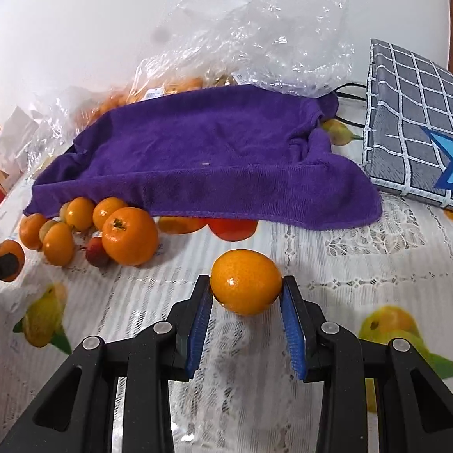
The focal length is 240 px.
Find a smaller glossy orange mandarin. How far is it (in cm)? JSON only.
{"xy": [246, 281], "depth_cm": 10.3}
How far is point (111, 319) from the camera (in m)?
0.13
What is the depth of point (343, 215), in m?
0.16
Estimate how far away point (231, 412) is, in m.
0.09
